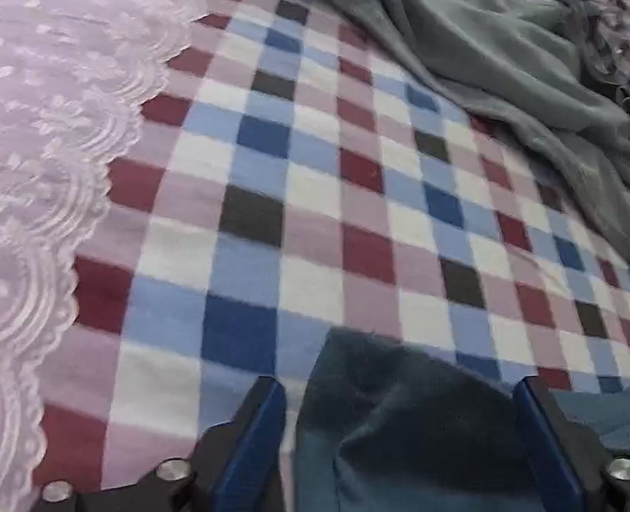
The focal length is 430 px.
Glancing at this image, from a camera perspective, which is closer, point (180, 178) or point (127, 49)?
point (180, 178)

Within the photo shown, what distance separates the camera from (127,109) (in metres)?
0.169

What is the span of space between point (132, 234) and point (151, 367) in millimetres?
47

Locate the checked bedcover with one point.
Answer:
(334, 180)

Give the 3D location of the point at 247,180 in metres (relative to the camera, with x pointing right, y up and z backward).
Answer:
(-0.028, 0.030, -0.171)

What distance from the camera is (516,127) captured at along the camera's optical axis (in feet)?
0.898

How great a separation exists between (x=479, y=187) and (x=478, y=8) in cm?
23.7

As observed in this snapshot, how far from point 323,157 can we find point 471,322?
0.101m

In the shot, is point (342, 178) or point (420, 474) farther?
point (342, 178)

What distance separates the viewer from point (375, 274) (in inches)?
6.66

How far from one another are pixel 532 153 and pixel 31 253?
318 mm

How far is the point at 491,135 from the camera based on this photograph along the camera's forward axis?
0.277 m

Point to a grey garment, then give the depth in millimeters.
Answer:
(451, 20), 296 millimeters

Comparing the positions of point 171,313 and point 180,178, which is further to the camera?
point 180,178

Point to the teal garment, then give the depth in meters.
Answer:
(444, 494), 0.105 meters

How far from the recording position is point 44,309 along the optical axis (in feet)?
0.360

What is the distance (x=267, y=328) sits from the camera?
13.7 cm

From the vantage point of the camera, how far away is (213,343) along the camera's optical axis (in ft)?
0.416

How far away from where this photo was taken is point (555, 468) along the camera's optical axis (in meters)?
0.066

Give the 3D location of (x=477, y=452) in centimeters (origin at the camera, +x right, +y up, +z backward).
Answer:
(4.7, -5.9, -11.1)
